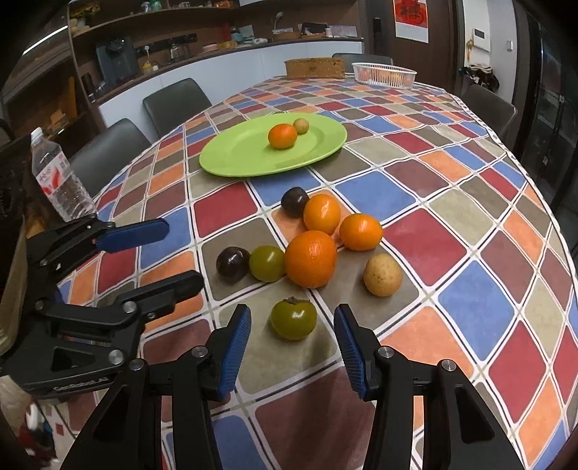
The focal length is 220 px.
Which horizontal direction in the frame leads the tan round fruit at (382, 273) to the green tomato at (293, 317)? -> left
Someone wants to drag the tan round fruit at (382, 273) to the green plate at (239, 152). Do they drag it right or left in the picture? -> left
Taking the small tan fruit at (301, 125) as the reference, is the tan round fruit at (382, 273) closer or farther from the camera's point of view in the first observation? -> closer
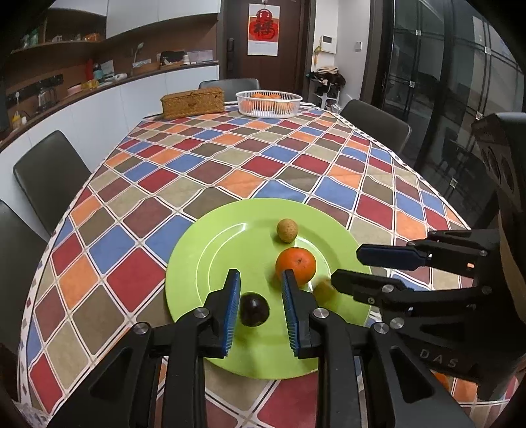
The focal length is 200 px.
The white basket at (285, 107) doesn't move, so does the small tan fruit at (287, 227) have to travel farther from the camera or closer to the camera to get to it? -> farther
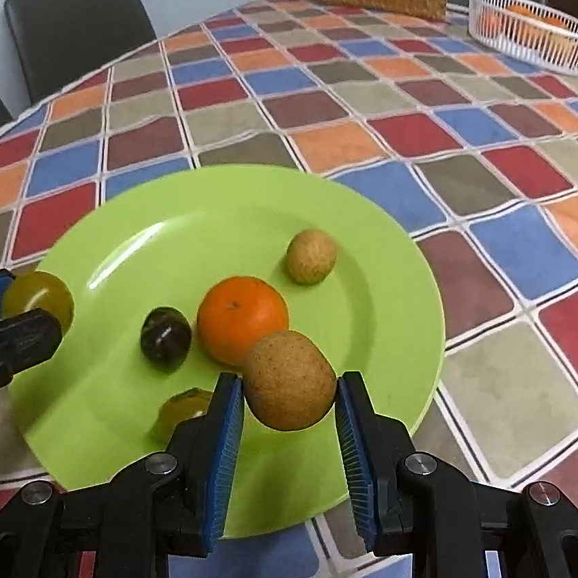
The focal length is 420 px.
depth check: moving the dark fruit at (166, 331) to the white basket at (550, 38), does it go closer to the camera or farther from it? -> farther
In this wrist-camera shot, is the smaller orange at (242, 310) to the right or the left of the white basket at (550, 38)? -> left
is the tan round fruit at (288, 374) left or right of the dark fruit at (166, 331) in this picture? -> right
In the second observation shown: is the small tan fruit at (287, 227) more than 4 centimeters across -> nope
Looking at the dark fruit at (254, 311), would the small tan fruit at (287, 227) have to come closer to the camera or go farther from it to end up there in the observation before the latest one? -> closer
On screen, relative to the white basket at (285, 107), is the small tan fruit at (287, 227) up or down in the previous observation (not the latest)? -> down
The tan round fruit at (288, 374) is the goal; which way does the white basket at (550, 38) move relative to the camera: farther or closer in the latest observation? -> closer
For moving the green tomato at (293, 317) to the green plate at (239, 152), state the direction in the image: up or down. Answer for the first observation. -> up
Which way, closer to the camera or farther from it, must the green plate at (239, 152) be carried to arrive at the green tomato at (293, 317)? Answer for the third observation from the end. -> closer
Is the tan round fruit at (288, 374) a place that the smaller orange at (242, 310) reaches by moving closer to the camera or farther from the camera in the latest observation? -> closer
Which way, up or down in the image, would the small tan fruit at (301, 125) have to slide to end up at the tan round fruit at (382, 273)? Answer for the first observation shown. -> down
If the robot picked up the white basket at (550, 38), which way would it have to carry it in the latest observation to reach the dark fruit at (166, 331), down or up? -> down
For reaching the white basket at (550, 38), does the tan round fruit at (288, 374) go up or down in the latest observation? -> up
